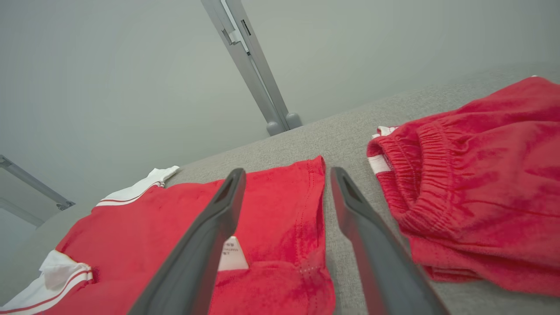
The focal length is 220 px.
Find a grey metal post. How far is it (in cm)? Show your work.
Pixel: (250, 66)
Opposite edges: (238, 69), (264, 56)
Span in the image = √((264 − 238)² + (69 − 56)²) = 29 px
True span ≈ 6.4 cm
Depth = focal length × true span ÷ span in the image = 220 × 6.4 ÷ 29 = 48.6 cm
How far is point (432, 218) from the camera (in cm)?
11.0
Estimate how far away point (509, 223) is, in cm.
10.6
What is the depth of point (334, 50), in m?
0.439
